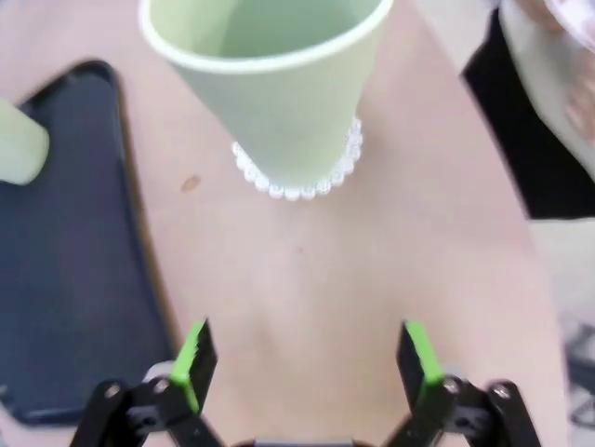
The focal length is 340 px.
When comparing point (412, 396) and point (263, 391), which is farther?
point (263, 391)

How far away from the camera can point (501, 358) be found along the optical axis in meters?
0.215

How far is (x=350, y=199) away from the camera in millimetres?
237

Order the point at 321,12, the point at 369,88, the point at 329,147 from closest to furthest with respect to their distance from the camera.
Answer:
1. the point at 321,12
2. the point at 329,147
3. the point at 369,88

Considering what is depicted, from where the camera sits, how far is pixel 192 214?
0.244 m

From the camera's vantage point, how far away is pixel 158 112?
0.258 meters

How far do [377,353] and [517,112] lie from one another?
0.351 meters

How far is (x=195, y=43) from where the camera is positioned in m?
0.128

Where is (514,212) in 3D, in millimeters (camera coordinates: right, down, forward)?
(169, -17, 227)

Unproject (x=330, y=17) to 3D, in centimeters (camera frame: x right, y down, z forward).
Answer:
(1.5, -10.4, 13.7)

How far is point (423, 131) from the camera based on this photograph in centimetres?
24.0

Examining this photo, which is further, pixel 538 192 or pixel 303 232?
pixel 538 192

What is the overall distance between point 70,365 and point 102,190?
0.159 metres

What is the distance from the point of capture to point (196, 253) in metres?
0.240

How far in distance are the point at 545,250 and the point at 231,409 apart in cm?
127.4

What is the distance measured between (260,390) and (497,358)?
0.596ft

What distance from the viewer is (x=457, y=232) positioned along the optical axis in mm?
229

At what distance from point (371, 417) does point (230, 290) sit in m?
0.140

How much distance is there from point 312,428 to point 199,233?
0.551ft

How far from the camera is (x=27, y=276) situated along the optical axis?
24.7cm

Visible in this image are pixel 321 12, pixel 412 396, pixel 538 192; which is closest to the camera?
pixel 412 396

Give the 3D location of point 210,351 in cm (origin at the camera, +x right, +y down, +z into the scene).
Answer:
(-3.6, 4.8, 12.9)

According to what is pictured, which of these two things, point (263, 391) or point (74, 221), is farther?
point (74, 221)
